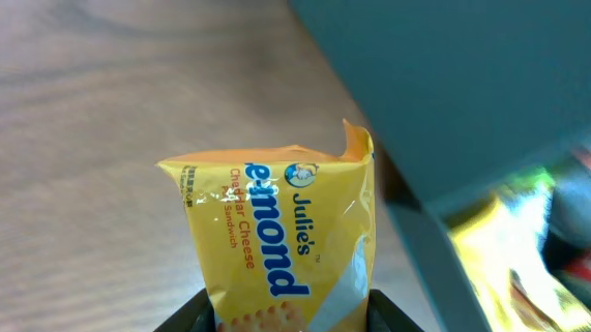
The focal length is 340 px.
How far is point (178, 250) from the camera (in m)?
0.24
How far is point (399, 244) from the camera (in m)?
0.25
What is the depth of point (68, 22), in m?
0.23
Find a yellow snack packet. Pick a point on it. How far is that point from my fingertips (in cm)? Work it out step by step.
Where the fingertips would meet: pixel (285, 305), depth ~ 9.5 cm
Yellow snack packet: pixel (278, 202), depth ~ 7.8 cm
Forward = object depth - fingertip depth = 7.8 - 9.5 = -1.7 cm
Right of the fingertips ~ -0.1 cm
Down from the fingertips ~ -3.0 cm
Total distance = sqrt(forward**2 + right**2 + down**2) = sqrt((-1.7)**2 + (-0.1)**2 + (-3.0)**2) = 3.4 cm
